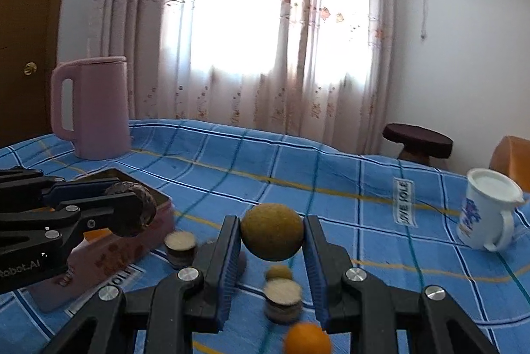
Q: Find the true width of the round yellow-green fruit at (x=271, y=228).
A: 26 mm
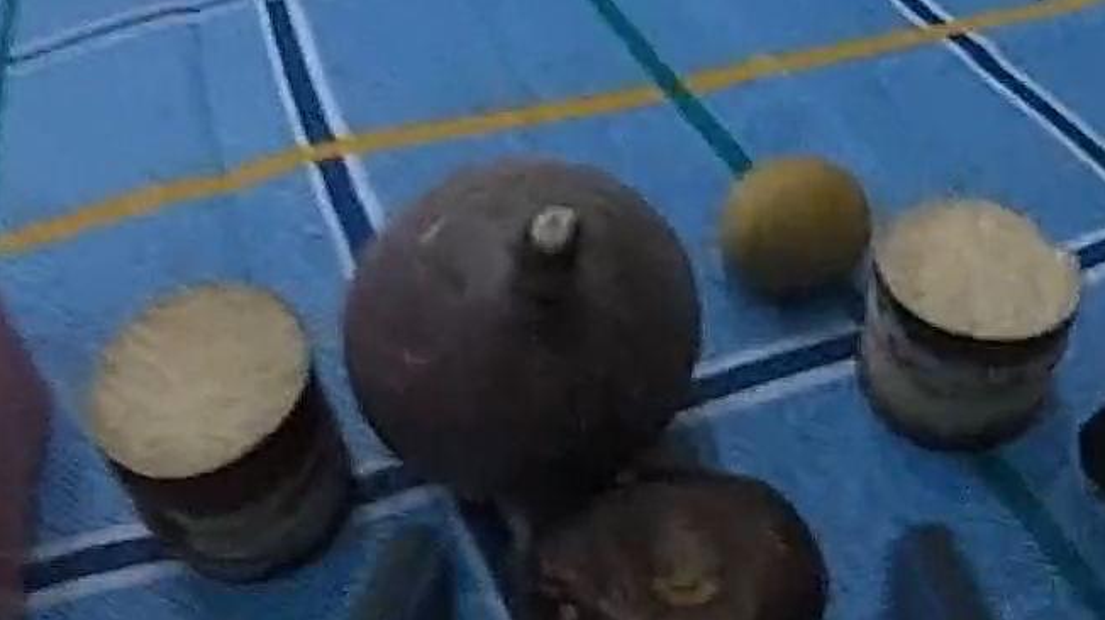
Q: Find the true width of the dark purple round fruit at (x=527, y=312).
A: 48 mm
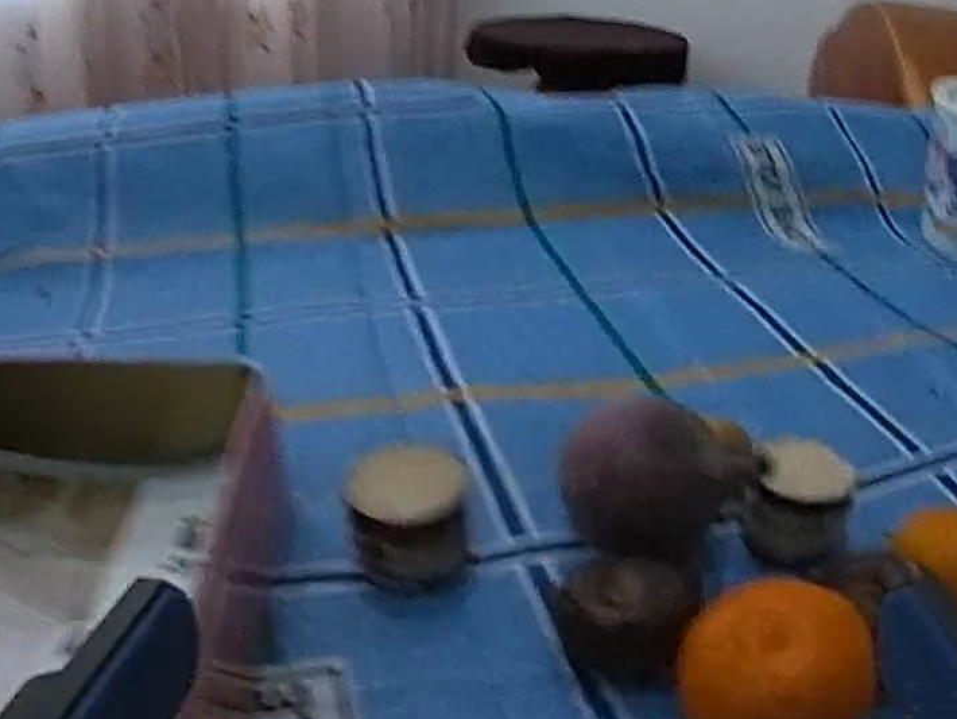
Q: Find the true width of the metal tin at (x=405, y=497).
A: 31 mm
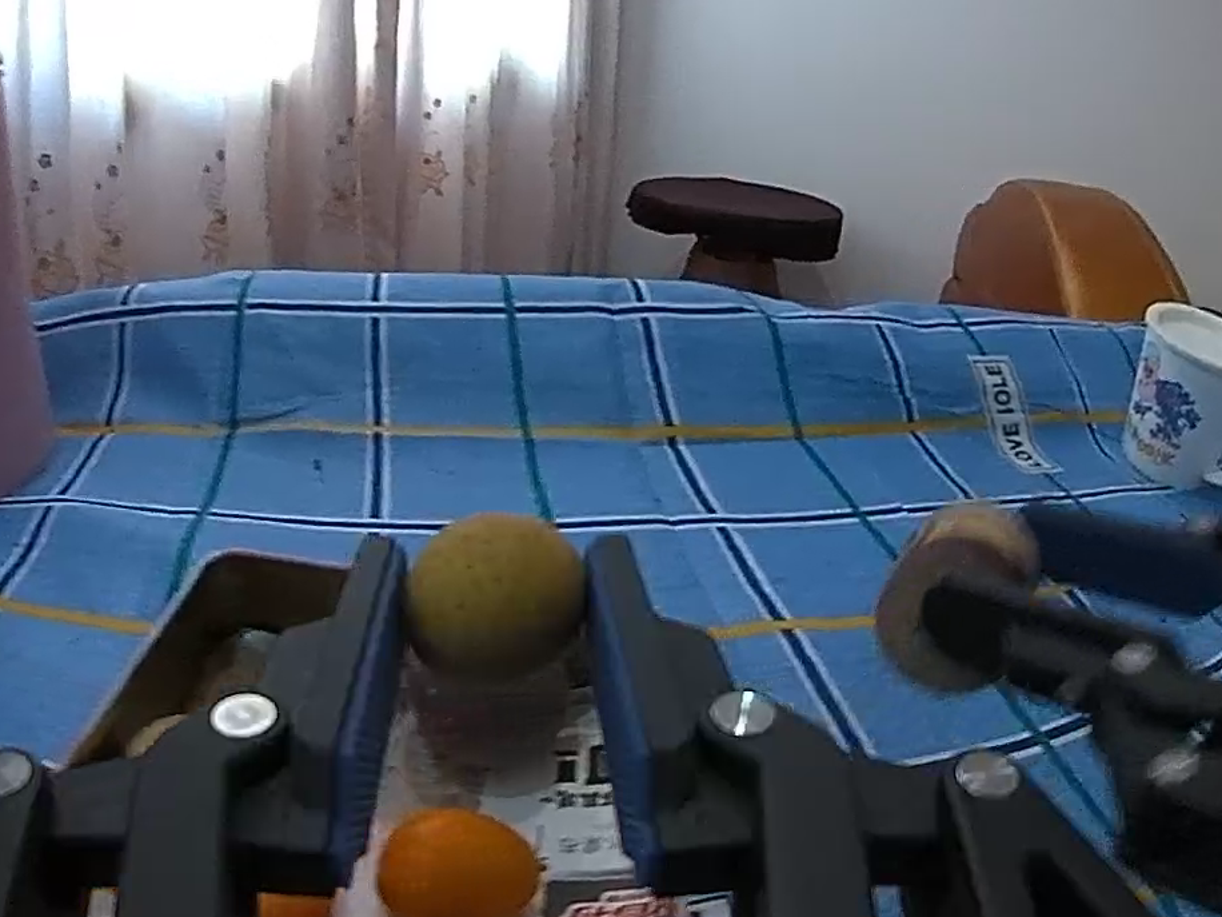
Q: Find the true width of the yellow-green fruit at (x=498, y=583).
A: 24 mm
